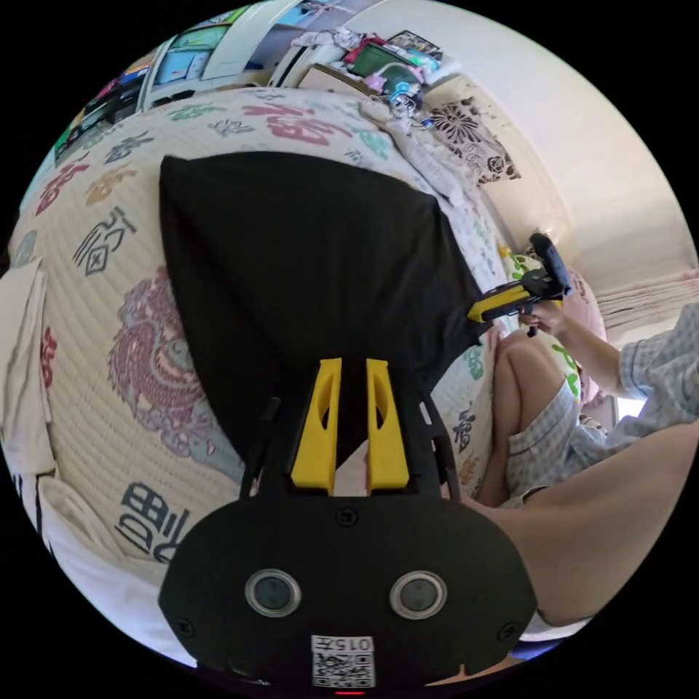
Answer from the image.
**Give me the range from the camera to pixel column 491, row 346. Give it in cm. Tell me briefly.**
Around 42.8 centimeters.

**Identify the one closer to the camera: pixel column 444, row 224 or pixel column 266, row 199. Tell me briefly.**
Pixel column 266, row 199 is the nearer one.

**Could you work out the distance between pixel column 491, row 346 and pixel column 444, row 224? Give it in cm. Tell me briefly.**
~30.4 centimeters

